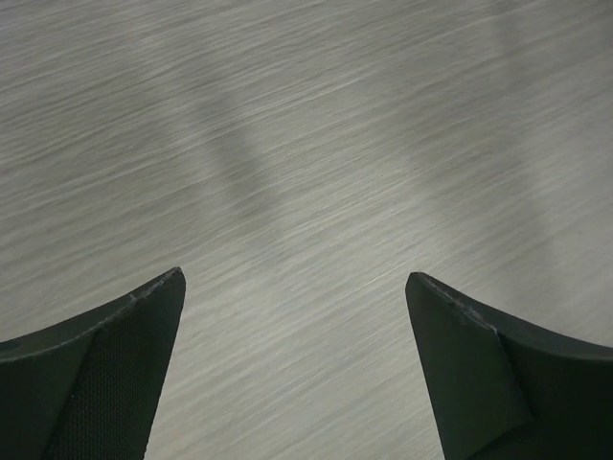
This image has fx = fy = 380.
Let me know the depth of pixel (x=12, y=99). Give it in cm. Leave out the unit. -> 23
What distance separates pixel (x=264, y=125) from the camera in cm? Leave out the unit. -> 28
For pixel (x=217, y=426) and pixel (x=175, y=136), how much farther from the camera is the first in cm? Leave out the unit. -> 4
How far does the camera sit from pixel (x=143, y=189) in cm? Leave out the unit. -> 26
